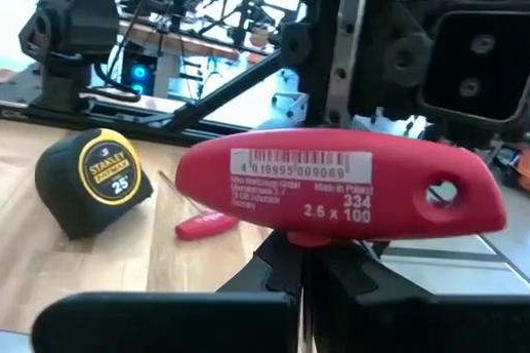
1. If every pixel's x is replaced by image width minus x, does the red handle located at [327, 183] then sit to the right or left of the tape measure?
left
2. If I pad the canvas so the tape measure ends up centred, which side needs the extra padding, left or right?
left
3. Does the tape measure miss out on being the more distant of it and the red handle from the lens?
no
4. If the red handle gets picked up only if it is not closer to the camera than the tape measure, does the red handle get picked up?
no
